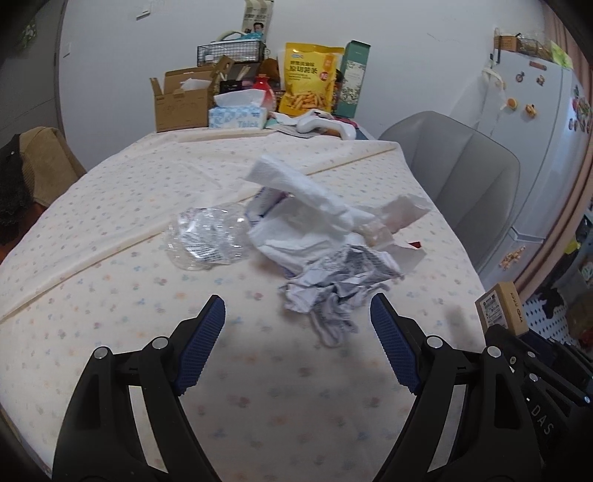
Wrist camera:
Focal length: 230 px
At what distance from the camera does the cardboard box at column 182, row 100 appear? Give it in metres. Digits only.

0.470

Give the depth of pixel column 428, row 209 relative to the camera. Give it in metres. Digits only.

0.163

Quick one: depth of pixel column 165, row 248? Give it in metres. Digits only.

0.205

